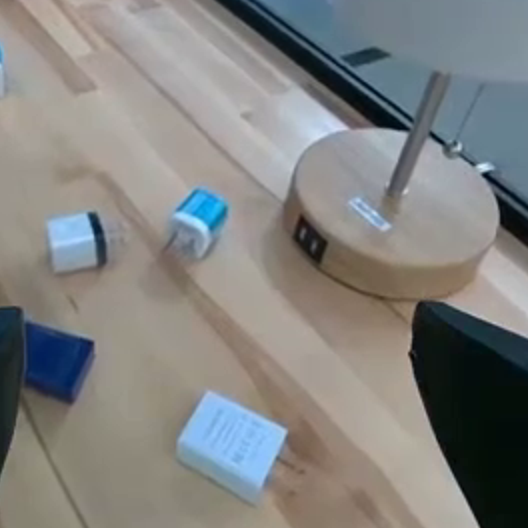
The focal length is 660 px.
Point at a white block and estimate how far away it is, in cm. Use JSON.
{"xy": [231, 441], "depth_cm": 32.3}
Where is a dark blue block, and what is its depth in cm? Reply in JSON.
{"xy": [59, 353], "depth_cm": 35.8}
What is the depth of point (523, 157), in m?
2.032
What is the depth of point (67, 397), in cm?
34.8
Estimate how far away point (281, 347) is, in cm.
39.1
